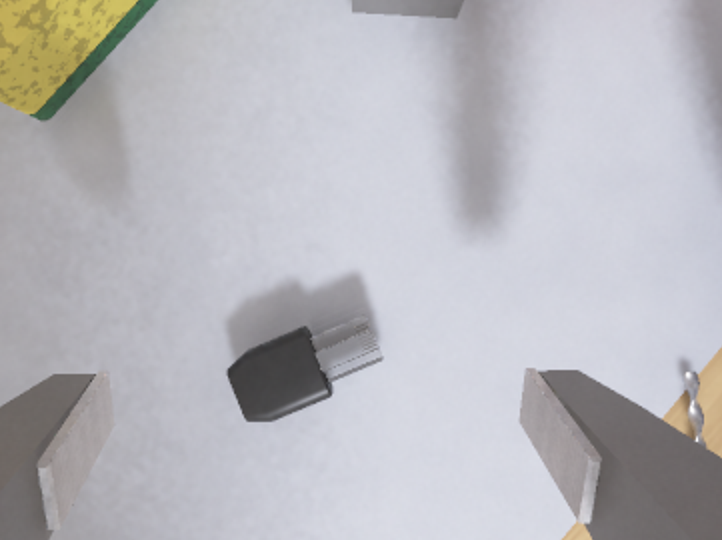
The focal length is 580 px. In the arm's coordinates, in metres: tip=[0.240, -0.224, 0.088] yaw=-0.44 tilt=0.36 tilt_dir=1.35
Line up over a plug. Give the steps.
Plug: at (301, 369)
Spot straight below the gripper: (324, 372)
Offset right in the picture ≈ -0.006 m
Offset up in the picture ≈ 0.001 m
Picture right, in the arm's axes = (cos(yaw), sin(yaw)) = (cos(-0.44), sin(-0.44)) = (0.905, -0.426)
Picture up, in the arm's axes = (-sin(yaw), cos(yaw)) = (0.426, 0.905)
Move = offset right × picture right + offset up × picture up = -0.006 × (0.905, -0.426) + 0.001 × (0.426, 0.905) = (-0.005, 0.003) m
Goal = tip + move = (0.240, -0.224) + (-0.005, 0.003) = (0.235, -0.221) m
Length of the move = √((-0.005)² + 0.003²) = 0.006 m
Already lined up (within 0.02 m)? 0.006 < 0.02, so yes
